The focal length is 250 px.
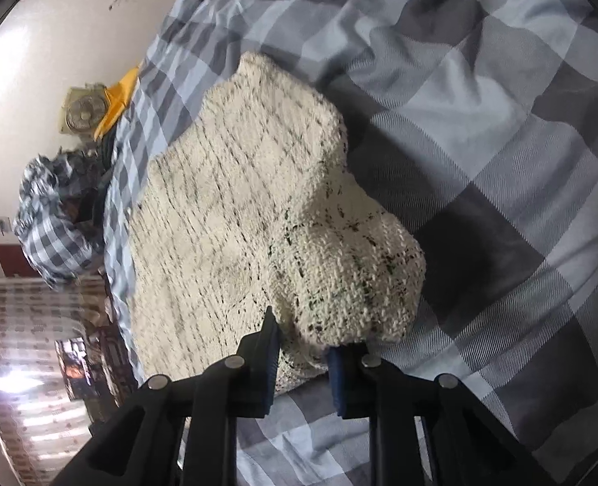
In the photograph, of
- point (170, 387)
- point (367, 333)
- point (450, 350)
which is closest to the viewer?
point (170, 387)

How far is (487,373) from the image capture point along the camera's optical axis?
106mm

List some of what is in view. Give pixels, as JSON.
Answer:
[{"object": "fan", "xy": [82, 112]}]

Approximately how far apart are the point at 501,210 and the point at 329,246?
4.22 inches

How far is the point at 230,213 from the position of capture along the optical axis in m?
0.232

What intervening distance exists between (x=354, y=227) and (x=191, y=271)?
23.8 cm

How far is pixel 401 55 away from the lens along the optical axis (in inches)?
5.45

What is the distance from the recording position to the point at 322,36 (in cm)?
18.1

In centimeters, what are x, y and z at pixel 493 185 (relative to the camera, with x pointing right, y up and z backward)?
(11.3, 3.4, -11.2)

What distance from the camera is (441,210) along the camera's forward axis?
133mm

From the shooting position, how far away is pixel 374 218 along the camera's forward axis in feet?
0.355

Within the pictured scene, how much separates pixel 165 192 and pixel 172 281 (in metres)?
0.129

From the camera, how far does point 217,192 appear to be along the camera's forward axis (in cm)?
24.6

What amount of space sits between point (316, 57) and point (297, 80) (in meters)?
0.035

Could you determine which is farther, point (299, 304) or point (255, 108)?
point (255, 108)

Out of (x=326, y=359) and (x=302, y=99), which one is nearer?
(x=326, y=359)

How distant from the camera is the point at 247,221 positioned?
21.6 cm

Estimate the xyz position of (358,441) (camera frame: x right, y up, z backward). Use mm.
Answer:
(48, -163, -156)
